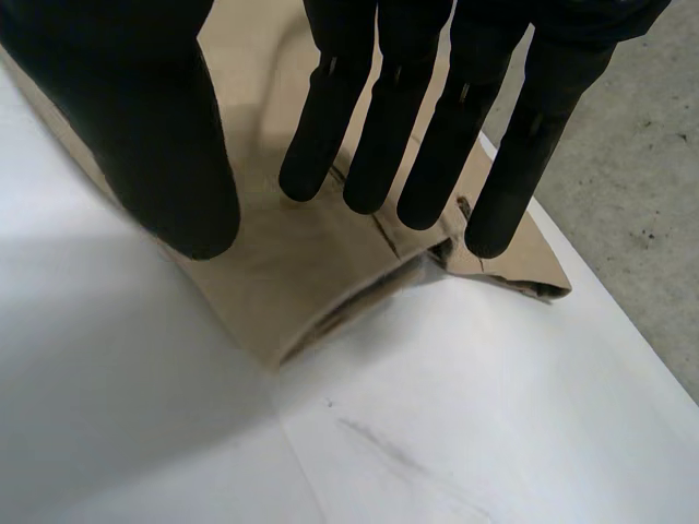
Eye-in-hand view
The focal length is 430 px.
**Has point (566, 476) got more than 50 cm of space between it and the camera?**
No.

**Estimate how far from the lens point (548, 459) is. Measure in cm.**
22.0 cm.

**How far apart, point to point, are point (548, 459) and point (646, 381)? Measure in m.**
0.267 m.

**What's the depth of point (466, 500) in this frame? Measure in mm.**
168 mm.

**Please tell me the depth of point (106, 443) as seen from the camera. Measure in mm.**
103 mm.

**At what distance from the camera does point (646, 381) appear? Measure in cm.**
41.1 cm.

